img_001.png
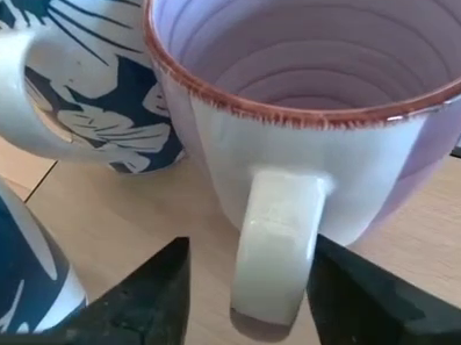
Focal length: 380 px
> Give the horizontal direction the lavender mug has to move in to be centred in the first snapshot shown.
left
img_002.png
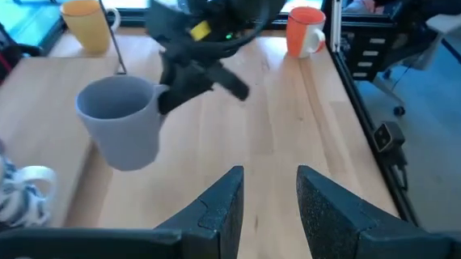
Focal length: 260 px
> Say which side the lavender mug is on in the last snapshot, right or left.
left
